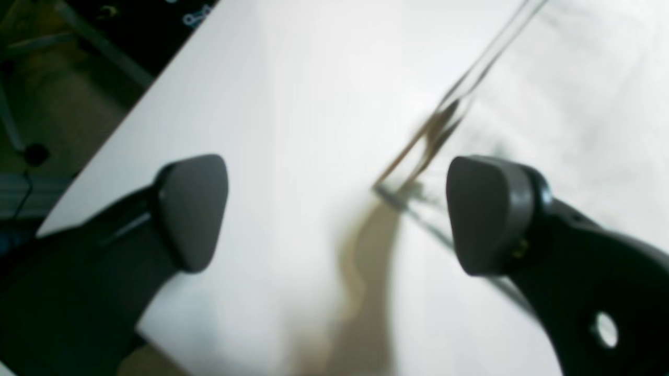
I'm trying to figure out if the spot at pixel x=124, y=330 or the spot at pixel x=645, y=148 is closer to the camera. Which?
Answer: the spot at pixel x=124, y=330
I'm trying to figure out if the spot at pixel x=168, y=234 or the spot at pixel x=193, y=310 is closer to the camera. Which?
Answer: the spot at pixel x=168, y=234
I'm trying to figure out if the spot at pixel x=580, y=114 or the spot at pixel x=33, y=271 is closer to the camera. Which?
Answer: the spot at pixel x=33, y=271
Tell me the distance between the camera and the spot at pixel x=496, y=75. I need it in inches.
Answer: 5.9 inches
